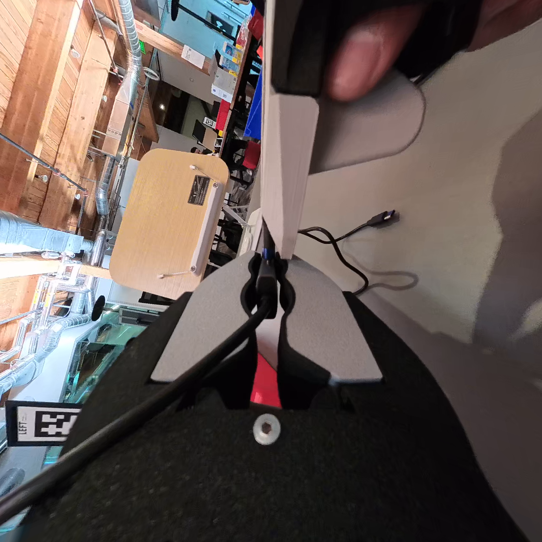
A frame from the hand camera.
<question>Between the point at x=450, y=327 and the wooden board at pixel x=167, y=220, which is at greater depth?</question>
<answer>The wooden board at pixel x=167, y=220</answer>
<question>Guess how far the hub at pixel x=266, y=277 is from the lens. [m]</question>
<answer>0.098 m</answer>
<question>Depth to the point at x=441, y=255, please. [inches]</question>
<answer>5.8 in</answer>
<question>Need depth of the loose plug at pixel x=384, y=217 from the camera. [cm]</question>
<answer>19.3 cm</answer>
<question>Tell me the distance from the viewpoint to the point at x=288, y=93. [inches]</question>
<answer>2.6 in</answer>
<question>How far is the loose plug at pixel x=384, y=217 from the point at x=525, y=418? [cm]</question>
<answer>14.5 cm</answer>
